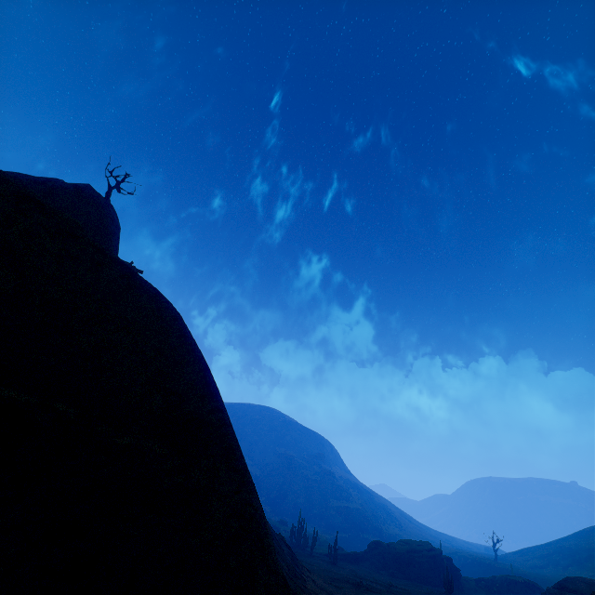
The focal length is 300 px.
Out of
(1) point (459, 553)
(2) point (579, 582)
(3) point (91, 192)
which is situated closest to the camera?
(3) point (91, 192)

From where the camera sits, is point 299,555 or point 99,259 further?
point 299,555

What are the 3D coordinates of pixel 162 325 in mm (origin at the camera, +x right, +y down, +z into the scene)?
(-5833, 1223, 12828)

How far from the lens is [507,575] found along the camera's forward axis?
162 ft

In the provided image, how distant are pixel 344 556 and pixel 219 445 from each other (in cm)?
5476

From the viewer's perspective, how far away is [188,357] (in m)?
12.9

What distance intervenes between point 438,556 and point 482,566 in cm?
3697

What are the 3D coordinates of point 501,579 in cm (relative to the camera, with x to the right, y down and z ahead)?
(3344, 4624, 4875)

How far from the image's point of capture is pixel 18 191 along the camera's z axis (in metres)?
10.6

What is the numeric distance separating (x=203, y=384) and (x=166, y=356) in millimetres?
1904

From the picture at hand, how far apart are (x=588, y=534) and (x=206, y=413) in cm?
11938

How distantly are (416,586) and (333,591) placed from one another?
25.4m

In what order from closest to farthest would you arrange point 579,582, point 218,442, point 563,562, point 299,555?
point 218,442 < point 579,582 < point 299,555 < point 563,562

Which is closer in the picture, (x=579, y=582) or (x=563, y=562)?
(x=579, y=582)

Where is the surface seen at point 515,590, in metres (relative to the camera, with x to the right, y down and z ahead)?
(33.43, 44.98, 45.62)

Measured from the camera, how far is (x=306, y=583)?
2106 cm

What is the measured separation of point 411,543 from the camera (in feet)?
168

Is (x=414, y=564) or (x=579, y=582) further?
(x=414, y=564)

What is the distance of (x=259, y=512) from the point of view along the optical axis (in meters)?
10.0

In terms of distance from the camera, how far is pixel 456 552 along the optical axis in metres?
79.3

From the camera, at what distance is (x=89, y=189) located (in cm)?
2088

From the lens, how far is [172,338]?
42.2 ft

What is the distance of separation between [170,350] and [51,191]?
45.3 feet
